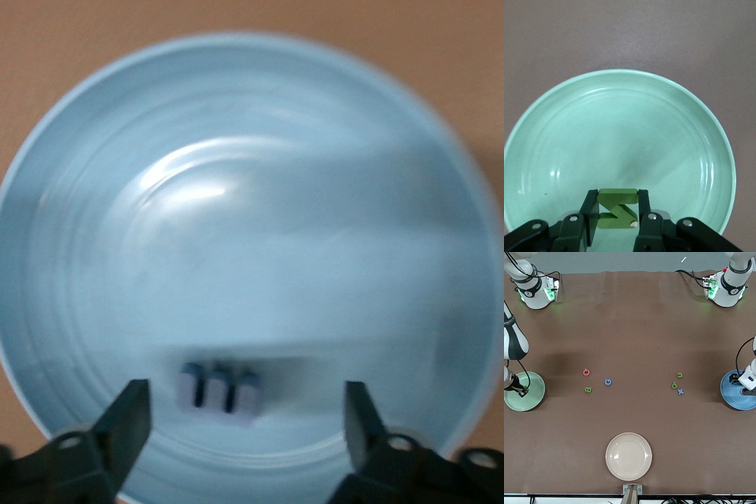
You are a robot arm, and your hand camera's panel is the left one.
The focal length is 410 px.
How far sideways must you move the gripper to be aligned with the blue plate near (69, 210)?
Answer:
Left: 7.5 centimetres.
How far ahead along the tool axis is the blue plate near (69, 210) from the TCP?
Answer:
Approx. 1.3 centimetres.
